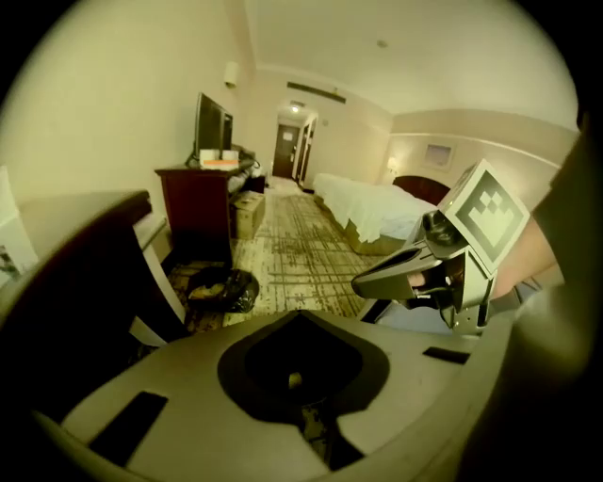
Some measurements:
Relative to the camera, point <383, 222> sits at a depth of 1.2 m.
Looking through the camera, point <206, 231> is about 0.8 m away.
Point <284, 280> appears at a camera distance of 1.0 m.
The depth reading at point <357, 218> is 1.4 m.
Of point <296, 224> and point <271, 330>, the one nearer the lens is point <271, 330>.
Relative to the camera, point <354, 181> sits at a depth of 2.1 m.
